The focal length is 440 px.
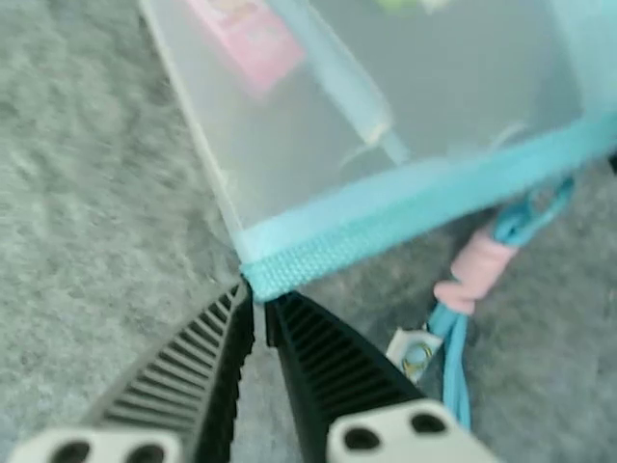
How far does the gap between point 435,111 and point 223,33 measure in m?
0.070

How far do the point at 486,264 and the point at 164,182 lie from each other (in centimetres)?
10.5

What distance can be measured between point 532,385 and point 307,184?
0.118 metres

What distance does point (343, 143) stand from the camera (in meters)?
0.141

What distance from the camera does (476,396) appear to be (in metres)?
0.171

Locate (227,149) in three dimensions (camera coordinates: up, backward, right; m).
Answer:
(0.025, -0.137, -0.023)

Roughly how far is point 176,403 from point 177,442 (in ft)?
0.043

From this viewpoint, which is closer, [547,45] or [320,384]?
[320,384]

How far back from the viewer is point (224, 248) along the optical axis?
146mm

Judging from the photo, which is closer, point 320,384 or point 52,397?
point 320,384

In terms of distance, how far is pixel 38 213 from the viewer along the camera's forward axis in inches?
5.59

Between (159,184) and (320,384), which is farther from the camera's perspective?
(159,184)

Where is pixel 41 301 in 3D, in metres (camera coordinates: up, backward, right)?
(-0.026, -0.154, -0.091)

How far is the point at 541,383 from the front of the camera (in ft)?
0.555

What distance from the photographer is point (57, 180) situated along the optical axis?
0.455 ft

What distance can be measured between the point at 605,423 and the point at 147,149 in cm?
20.6

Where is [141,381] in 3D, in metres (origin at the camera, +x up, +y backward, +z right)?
(-0.032, -0.093, -0.034)

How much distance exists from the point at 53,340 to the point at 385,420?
133mm

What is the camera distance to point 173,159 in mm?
136

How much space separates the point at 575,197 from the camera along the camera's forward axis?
0.141m

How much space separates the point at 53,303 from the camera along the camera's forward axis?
0.154 metres
